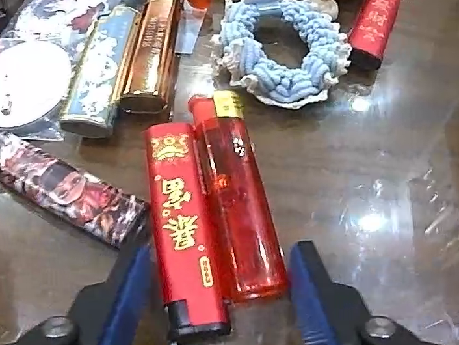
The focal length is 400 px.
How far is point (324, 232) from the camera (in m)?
0.139
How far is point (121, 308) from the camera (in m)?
0.084
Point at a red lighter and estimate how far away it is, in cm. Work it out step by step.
Position in the image: (183, 228)
Edge pixels: (154, 238), (213, 228)
Size in pixels = √((213 − 154)² + (238 − 228)²) = 60 px
True size ≈ 1.9 cm
Distance = focal length × true size ÷ size in pixels = 400 × 1.9 ÷ 60 = 12.7 cm
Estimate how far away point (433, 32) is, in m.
0.205
